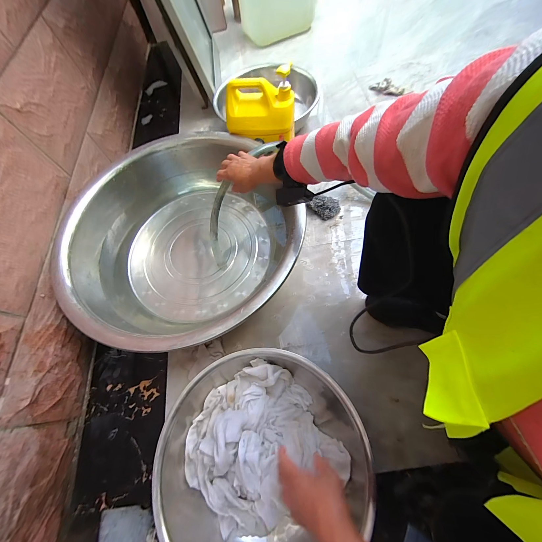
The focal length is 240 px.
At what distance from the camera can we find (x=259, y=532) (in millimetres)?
466

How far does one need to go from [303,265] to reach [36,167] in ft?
2.322

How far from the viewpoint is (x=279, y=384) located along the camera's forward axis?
56.1 cm

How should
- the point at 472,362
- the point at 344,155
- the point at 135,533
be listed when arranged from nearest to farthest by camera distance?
the point at 472,362 < the point at 344,155 < the point at 135,533

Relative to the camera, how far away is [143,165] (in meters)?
0.711

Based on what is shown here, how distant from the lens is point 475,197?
7.33 inches

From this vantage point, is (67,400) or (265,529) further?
(67,400)

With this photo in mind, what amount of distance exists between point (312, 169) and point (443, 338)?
285 millimetres

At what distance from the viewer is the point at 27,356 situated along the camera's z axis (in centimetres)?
49.2

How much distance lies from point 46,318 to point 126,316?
167 millimetres

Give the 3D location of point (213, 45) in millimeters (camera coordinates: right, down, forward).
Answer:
(-317, -1238, 1312)

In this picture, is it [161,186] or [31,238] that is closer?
[31,238]

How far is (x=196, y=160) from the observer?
74.2 cm

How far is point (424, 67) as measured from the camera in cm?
107.6

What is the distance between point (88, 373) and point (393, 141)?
0.822m

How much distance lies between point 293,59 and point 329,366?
160.2cm

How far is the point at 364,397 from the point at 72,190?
3.116 ft

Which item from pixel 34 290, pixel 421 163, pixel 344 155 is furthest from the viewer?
pixel 34 290

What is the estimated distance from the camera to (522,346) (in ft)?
0.517

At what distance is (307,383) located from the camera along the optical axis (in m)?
0.547

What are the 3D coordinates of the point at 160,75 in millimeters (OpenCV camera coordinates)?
(-608, -1069, 1311)

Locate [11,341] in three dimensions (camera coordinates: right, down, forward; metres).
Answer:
(-0.508, 0.138, 0.468)
